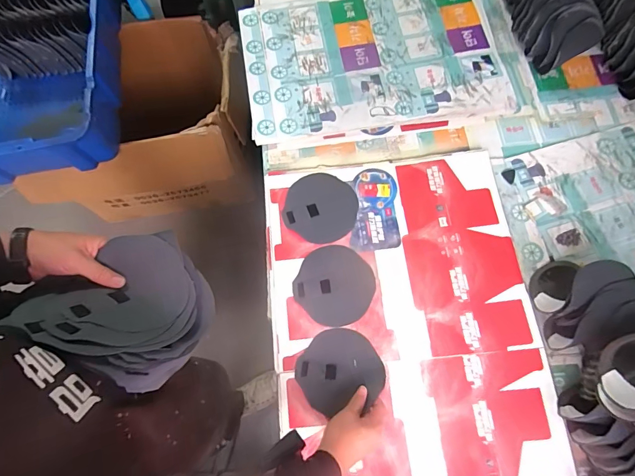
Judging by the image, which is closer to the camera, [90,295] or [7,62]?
[90,295]

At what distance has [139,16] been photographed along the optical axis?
1.223 meters

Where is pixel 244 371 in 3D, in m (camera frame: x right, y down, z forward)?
(-0.280, 0.509, 1.437)

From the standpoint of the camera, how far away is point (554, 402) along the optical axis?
65.0cm

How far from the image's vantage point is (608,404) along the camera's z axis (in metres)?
0.545

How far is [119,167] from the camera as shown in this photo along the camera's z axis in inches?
43.04

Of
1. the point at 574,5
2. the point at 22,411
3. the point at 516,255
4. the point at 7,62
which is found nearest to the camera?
the point at 22,411

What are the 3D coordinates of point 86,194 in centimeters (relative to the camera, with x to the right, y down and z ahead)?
(-73.5, -13.9, 118.2)

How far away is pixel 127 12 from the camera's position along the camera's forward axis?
1.451 meters

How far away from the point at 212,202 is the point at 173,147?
0.467 metres

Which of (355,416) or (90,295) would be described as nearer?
(90,295)

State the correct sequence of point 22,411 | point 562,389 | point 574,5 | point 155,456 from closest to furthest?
point 22,411, point 155,456, point 562,389, point 574,5

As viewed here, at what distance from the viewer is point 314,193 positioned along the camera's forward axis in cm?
77.7

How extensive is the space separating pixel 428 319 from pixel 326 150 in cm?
40.6

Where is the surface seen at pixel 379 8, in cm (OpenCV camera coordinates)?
(15.9, -59.0, 94.9)

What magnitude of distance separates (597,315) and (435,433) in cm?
32.9

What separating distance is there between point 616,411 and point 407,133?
0.603 m

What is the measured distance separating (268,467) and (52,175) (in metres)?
1.016

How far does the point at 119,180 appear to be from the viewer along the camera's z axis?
3.763 ft

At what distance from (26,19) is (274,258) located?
1008mm

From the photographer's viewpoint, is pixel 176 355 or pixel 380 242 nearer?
pixel 176 355

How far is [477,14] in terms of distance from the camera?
3.051 ft

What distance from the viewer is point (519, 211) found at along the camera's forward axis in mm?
769
